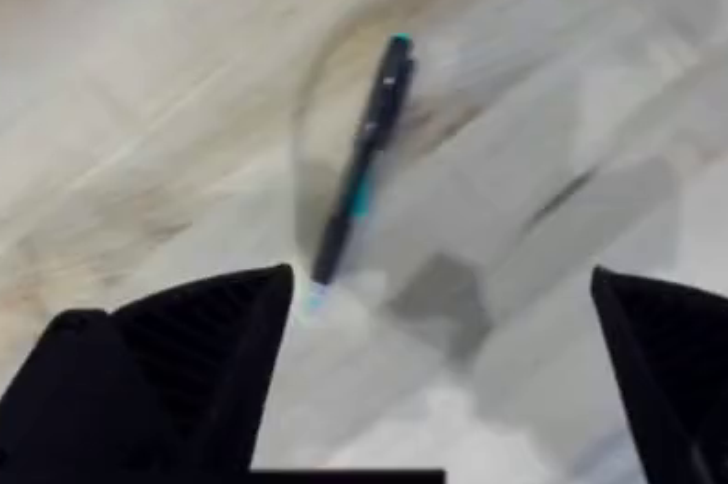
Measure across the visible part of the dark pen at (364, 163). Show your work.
Actual span ≈ 13.9 cm
Endpoints: (318, 303), (407, 37)
Span in pixels = √((407 − 318)² + (303 − 37)²) = 280 px
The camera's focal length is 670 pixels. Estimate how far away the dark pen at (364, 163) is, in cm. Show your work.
Distance from the camera = focal length × actual span / span in pixels = 670 × 13.9 / 280 = 33.3 cm
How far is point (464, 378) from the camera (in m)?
0.345
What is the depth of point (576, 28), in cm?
33.3
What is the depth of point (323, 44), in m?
0.332
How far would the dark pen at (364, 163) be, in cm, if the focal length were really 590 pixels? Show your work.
Distance from the camera = focal length × actual span / span in pixels = 590 × 13.9 / 280 = 29.3 cm
